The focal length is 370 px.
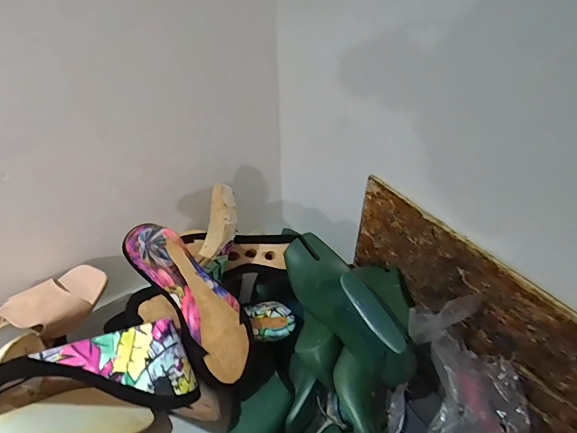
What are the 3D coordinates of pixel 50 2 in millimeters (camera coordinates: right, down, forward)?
(-292, -262, 455)

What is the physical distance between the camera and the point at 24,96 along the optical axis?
1.542 feet

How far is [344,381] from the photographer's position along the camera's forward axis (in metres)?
0.436

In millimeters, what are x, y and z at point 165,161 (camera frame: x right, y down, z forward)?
(-204, -91, 616)

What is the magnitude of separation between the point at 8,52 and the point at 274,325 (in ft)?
1.544

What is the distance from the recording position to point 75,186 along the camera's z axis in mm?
551

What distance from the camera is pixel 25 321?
0.486m

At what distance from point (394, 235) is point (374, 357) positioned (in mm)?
190

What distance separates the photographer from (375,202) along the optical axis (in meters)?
0.537

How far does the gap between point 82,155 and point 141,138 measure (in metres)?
0.089

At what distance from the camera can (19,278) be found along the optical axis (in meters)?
0.559

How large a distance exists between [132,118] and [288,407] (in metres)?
0.473

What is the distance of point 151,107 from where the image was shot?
58.3cm

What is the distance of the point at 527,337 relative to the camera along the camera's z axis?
0.409 m

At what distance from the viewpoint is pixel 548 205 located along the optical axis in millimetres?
368

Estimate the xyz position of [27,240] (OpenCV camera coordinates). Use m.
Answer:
(-0.378, 0.035, 0.539)

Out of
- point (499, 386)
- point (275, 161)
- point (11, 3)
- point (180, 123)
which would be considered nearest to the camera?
point (499, 386)

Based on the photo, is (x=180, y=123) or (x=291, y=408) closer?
(x=291, y=408)

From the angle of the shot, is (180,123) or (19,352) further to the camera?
(180,123)

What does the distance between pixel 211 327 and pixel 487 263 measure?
1.067 ft

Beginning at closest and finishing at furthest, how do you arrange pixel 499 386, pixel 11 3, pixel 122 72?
1. pixel 499 386
2. pixel 11 3
3. pixel 122 72

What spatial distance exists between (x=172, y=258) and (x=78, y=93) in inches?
11.01
